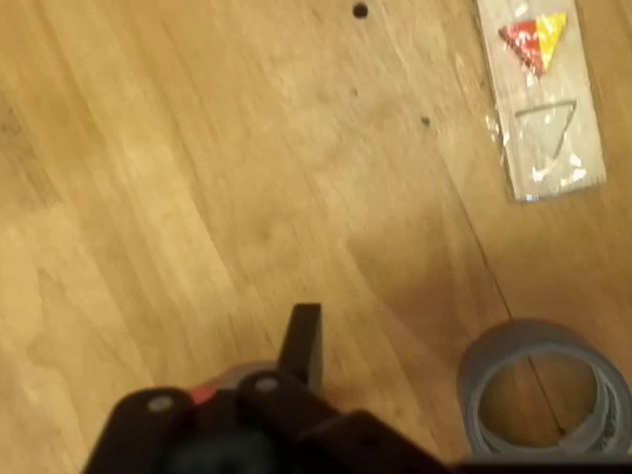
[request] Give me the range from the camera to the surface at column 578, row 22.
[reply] around 34 cm
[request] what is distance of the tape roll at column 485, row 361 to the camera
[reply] around 32 cm
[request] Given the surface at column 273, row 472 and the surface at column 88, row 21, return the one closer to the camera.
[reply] the surface at column 273, row 472
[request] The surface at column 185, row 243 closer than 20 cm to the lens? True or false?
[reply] false
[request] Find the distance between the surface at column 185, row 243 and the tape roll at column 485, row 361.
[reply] around 20 cm
